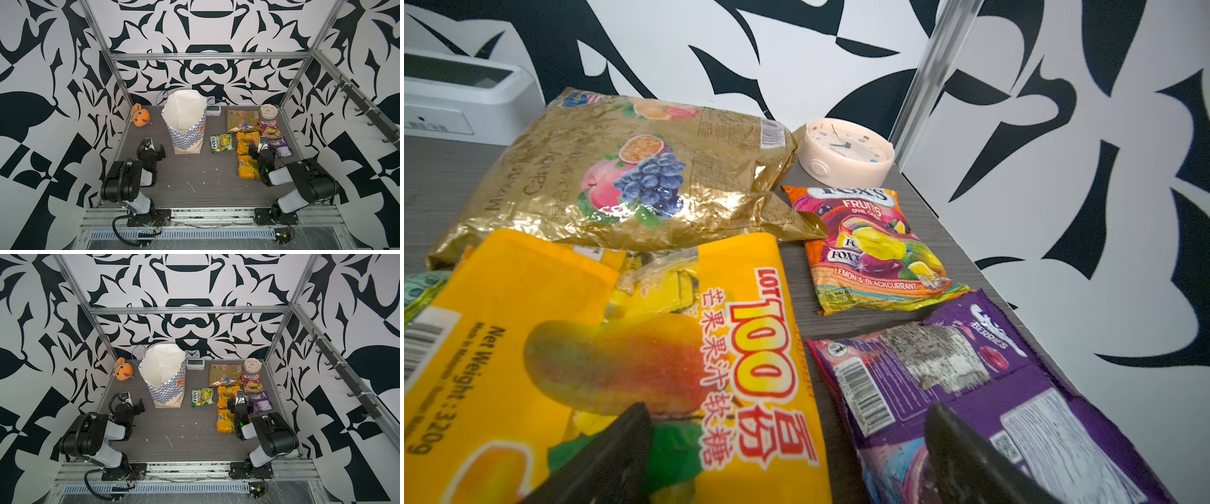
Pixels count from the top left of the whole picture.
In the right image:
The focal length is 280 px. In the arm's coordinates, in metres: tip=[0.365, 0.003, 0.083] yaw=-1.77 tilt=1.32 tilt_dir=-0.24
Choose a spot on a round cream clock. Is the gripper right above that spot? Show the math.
Round cream clock: at (844, 153)
Going straight down, the gripper lands at: (792, 420)
Gap right in the image ≈ 0.065 m
Gap up in the image ≈ 0.308 m
Image right, in the arm's axes = (cos(yaw), sin(yaw)) = (cos(-1.77), sin(-1.77)) = (-0.198, -0.980)
Image up, in the arm's axes = (-sin(yaw), cos(yaw)) = (0.980, -0.198)
Move = gap right * image right + gap up * image up = 0.065 * (-0.198, -0.980) + 0.308 * (0.980, -0.198) = (0.289, -0.125) m
Target = tip + move = (0.365, 0.003) + (0.289, -0.125) = (0.654, -0.122) m
Distance to move = sqrt(0.289^2 + (-0.125)^2) = 0.315 m
Lined up (within 0.02 m)? 0.315 >= 0.02, so no
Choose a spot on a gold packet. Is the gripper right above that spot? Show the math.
Gold packet: at (631, 174)
Going straight down, the gripper lands at: (792, 420)
Gap right in the image ≈ -0.112 m
Gap up in the image ≈ 0.135 m
Image right, in the arm's axes = (cos(yaw), sin(yaw)) = (cos(-1.77), sin(-1.77)) = (-0.198, -0.980)
Image up, in the arm's axes = (-sin(yaw), cos(yaw)) = (0.980, -0.198)
Move = gap right * image right + gap up * image up = -0.112 * (-0.198, -0.980) + 0.135 * (0.980, -0.198) = (0.154, 0.083) m
Target = tip + move = (0.365, 0.003) + (0.154, 0.083) = (0.519, 0.086) m
Distance to move = sqrt(0.154^2 + 0.083^2) = 0.175 m
Lined up (within 0.02 m)? 0.175 >= 0.02, so no
